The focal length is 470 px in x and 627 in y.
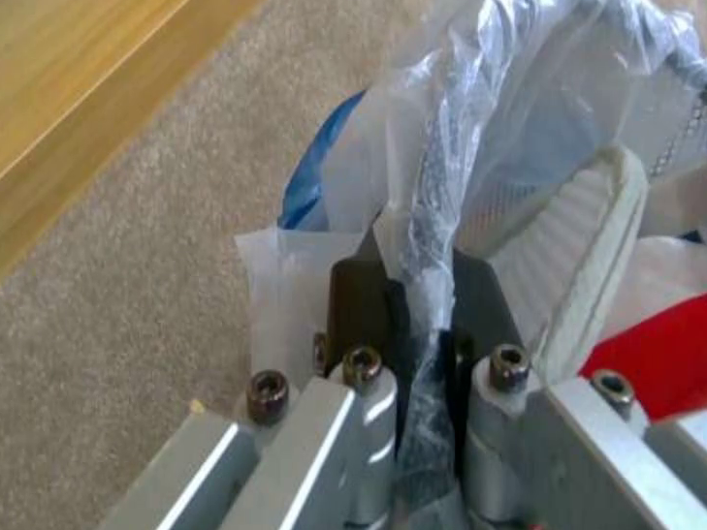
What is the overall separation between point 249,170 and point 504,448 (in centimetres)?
44.2

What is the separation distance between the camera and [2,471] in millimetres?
352

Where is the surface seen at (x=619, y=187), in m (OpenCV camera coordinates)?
(0.077, -0.017, 0.135)

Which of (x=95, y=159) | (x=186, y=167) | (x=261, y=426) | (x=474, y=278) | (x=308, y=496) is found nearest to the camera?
(x=308, y=496)

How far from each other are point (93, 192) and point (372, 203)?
380 mm

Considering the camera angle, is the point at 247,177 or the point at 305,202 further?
the point at 247,177

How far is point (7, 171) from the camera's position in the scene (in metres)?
0.333

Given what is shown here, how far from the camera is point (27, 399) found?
0.371m

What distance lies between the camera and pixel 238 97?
0.521 meters

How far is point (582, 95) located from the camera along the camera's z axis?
0.158 m

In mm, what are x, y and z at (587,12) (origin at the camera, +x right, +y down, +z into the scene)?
(73, -60, 145)

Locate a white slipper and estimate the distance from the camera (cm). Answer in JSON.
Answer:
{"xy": [599, 242], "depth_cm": 12.8}

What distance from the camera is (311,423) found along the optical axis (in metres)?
0.079

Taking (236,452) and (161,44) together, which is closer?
(236,452)

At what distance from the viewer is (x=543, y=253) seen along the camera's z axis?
0.453 feet

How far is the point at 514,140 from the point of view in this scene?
0.162 m

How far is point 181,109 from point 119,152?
72mm

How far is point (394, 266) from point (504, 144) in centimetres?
6.9
